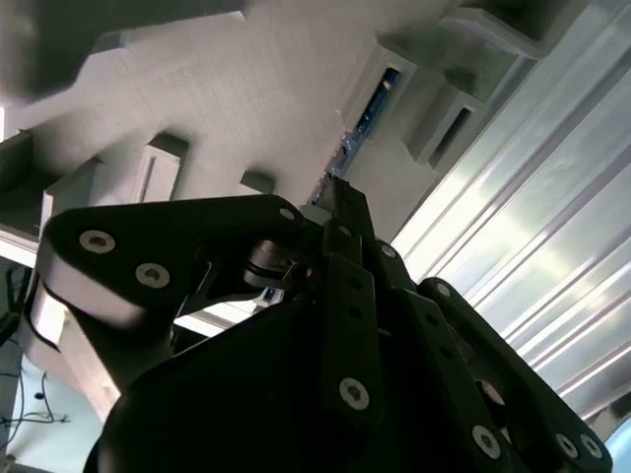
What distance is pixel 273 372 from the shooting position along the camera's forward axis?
72mm

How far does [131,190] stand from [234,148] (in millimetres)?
63

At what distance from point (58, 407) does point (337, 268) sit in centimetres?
191.1

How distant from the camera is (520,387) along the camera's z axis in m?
0.095

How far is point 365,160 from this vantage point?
199 millimetres

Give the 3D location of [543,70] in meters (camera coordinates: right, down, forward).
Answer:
(0.105, -0.075, 0.177)

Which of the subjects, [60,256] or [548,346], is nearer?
[60,256]

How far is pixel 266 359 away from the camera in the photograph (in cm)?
7.4

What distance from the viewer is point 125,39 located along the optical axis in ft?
0.557

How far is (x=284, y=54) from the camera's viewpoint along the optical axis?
17.3 centimetres

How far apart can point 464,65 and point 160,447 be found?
0.182 metres

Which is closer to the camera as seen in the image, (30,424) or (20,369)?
(20,369)

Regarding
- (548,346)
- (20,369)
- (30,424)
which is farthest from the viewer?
(30,424)

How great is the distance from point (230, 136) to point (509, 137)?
5.49 inches

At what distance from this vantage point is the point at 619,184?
207mm

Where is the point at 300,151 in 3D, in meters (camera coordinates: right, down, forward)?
(-0.007, -0.041, 0.197)

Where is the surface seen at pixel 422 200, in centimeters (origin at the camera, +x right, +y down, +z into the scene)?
(6.0, -1.8, 21.8)

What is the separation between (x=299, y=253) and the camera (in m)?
0.114

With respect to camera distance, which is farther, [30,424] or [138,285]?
[30,424]

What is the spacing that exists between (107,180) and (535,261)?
9.86 inches

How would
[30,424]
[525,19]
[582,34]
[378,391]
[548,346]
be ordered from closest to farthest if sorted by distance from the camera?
[378,391]
[525,19]
[582,34]
[548,346]
[30,424]

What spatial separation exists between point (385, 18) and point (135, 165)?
0.141 m

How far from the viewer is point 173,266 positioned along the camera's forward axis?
8.0cm
